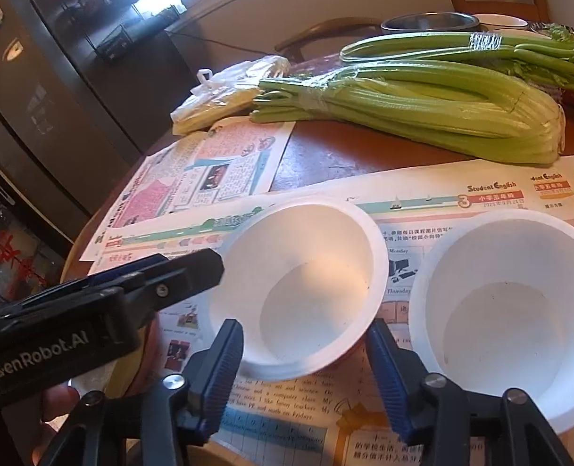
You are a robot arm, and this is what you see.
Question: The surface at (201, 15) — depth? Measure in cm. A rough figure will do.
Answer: 98 cm

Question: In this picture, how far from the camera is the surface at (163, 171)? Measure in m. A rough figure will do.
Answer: 0.44 m

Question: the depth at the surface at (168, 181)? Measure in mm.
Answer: 408 mm

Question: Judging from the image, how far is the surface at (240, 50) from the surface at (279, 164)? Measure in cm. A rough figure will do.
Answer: 112 cm

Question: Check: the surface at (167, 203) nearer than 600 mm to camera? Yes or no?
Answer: Yes

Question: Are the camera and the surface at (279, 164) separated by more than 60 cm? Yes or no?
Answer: No

